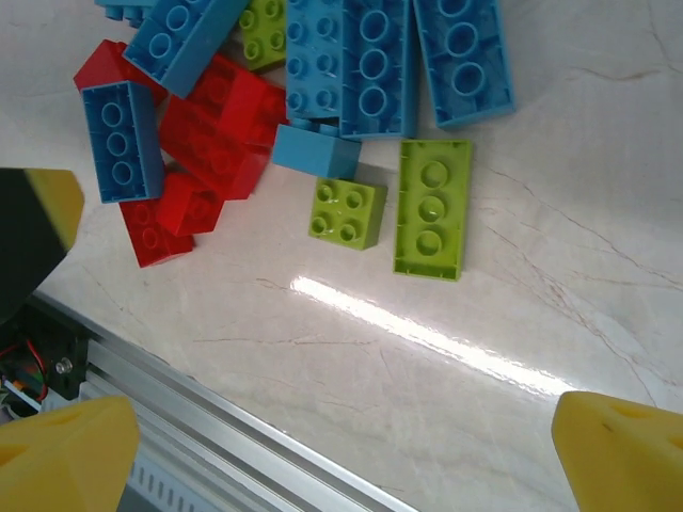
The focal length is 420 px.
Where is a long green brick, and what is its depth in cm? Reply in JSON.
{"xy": [433, 208], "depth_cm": 19.7}
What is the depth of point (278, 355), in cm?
26.2
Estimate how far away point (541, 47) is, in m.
0.175
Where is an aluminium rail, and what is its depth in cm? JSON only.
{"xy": [235, 432], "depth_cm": 28.9}
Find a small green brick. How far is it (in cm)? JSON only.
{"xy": [348, 212], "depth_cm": 20.6}
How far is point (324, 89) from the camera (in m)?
0.197
